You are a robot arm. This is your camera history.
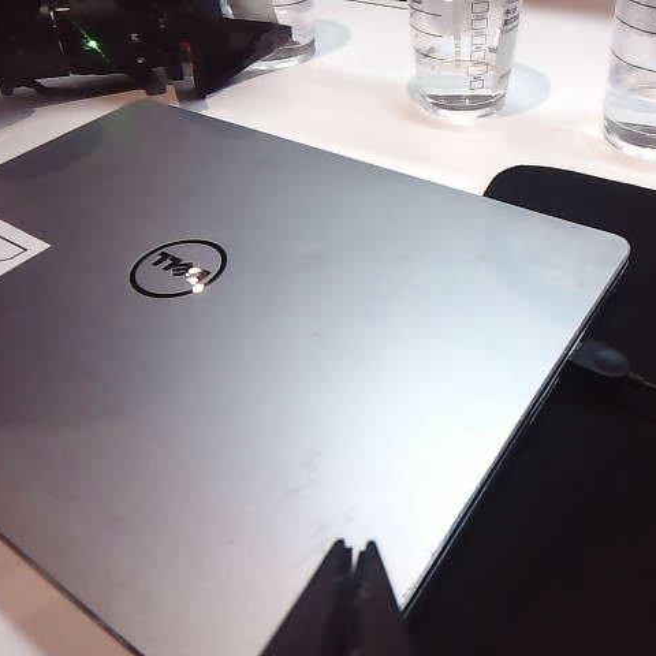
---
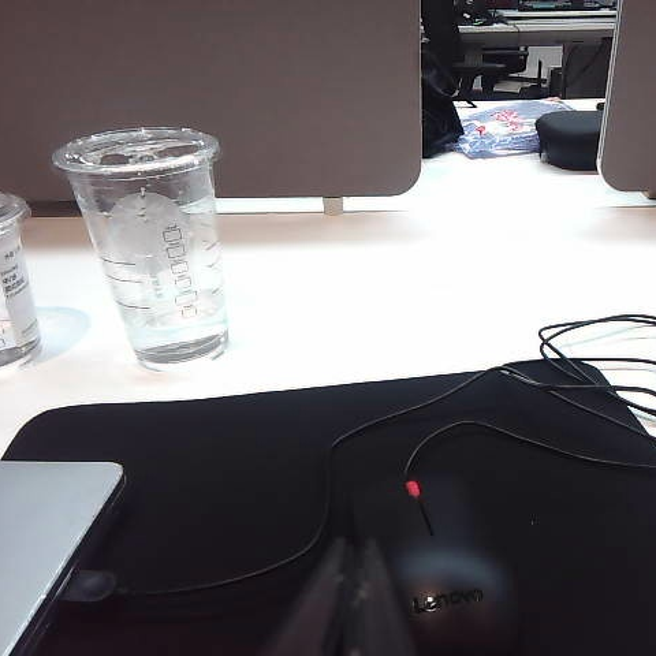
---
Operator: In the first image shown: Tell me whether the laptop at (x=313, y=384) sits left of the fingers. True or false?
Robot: true
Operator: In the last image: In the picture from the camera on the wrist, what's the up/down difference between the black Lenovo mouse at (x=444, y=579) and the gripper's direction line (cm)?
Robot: I'd say 12.8 cm down.
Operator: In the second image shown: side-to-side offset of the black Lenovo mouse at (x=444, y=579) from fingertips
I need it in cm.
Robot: 1.8 cm right, roughly.
